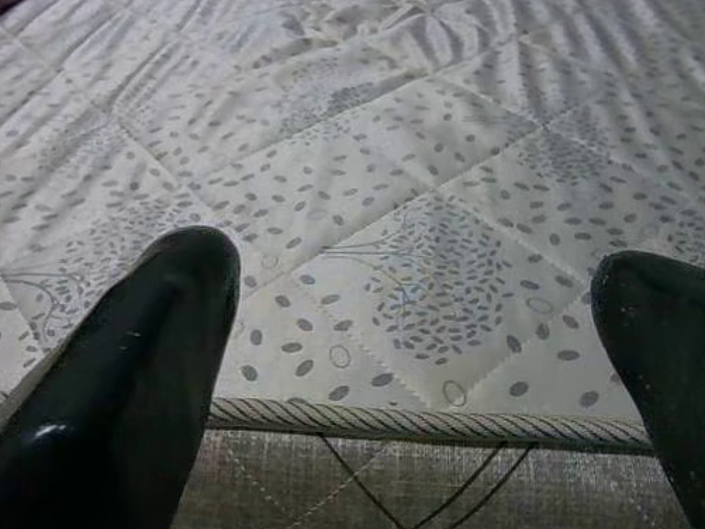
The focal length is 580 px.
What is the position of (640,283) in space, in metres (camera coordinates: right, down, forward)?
(0.045, 0.003, 0.086)

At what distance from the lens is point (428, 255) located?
0.276m

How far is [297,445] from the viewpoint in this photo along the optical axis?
224mm

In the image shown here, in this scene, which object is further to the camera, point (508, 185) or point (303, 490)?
point (508, 185)

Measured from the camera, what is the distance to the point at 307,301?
0.262 m

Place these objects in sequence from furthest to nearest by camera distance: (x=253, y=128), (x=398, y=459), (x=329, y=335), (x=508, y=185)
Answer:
(x=253, y=128), (x=508, y=185), (x=329, y=335), (x=398, y=459)

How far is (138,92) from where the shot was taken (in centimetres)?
41.0

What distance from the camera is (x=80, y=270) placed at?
0.287m

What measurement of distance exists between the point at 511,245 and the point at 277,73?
235 mm

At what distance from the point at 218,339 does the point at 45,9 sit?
0.565 m

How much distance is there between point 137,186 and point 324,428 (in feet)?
0.625

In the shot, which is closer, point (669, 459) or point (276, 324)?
point (669, 459)

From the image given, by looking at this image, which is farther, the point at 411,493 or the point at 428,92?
the point at 428,92

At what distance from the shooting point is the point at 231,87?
1.334 ft

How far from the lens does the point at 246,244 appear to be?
0.291m

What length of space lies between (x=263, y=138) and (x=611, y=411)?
25.1 cm

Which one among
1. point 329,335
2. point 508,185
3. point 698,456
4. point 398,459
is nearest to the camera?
point 698,456

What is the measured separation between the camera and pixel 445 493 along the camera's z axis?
217mm

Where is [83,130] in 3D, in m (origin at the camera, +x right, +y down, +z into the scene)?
(-0.175, -0.088, 0.377)

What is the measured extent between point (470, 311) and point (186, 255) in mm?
182

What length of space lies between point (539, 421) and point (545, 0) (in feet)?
1.424

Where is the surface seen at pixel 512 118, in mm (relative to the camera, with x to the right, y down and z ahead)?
(104, -95, 360)

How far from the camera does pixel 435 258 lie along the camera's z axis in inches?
10.82
